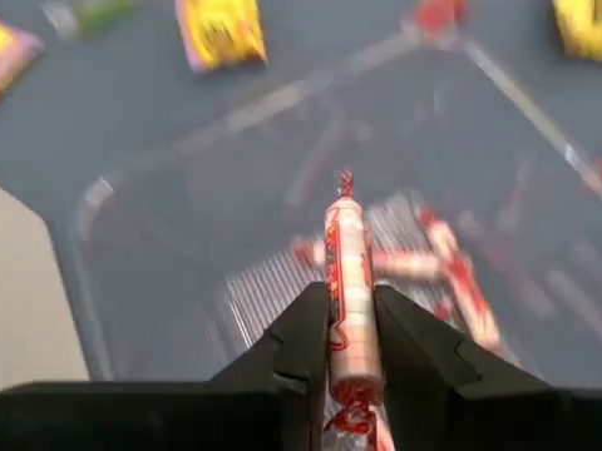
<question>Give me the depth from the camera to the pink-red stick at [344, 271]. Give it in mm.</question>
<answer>Looks like 105 millimetres.</answer>
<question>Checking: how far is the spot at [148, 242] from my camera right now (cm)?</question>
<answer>24.8 centimetres or so.</answer>
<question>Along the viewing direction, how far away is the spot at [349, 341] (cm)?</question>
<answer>8.8 centimetres or so.</answer>
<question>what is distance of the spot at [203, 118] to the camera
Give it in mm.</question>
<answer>It's roughly 277 millimetres from the lens.</answer>
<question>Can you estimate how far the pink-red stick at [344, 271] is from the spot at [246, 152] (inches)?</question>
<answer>Estimated: 6.8 inches.</answer>
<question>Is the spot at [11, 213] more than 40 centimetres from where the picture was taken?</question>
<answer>No</answer>
